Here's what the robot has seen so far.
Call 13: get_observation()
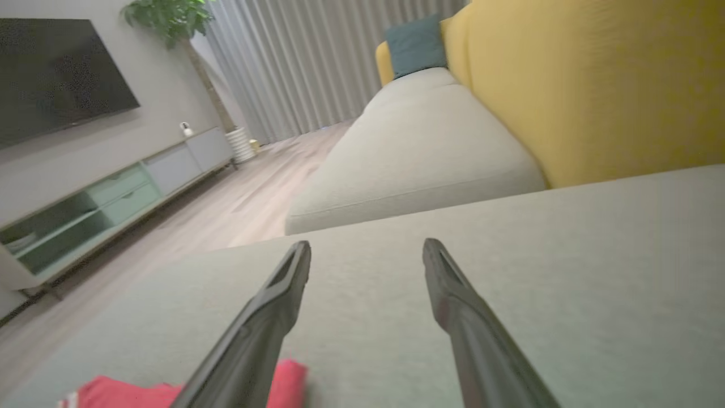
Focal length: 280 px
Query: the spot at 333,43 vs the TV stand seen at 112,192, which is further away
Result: spot at 333,43
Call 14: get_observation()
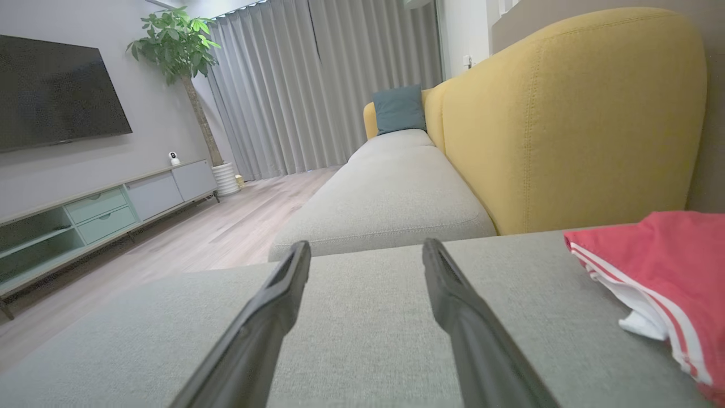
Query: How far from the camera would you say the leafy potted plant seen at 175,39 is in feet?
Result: 8.9
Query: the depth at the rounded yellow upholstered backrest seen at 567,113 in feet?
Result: 1.4
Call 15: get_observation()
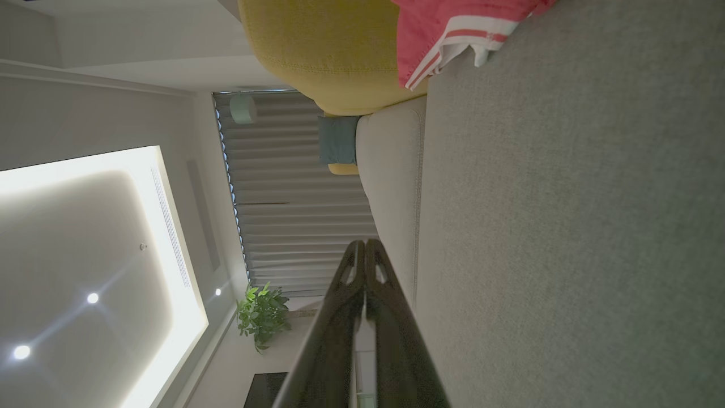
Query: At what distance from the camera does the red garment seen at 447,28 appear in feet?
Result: 0.6
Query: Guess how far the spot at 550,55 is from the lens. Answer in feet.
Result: 0.5
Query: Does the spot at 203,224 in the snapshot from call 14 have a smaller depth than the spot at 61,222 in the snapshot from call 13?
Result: no
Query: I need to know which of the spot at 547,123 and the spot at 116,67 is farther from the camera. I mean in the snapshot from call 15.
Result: spot at 116,67
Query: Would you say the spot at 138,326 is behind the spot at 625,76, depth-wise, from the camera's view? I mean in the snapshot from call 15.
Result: yes
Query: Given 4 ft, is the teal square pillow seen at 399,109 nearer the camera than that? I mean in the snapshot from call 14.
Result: no
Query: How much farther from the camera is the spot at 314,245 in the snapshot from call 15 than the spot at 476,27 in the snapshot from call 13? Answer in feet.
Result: 10.5
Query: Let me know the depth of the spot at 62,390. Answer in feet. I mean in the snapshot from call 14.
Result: 1.0
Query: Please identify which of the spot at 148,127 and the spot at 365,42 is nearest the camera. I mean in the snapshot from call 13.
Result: spot at 148,127
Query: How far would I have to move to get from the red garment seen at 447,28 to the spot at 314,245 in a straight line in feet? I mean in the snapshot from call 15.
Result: 13.5
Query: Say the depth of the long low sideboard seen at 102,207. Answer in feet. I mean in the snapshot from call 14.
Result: 6.3
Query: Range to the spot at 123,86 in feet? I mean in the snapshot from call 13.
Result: 7.5
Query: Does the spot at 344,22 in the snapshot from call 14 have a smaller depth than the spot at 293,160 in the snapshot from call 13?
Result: no
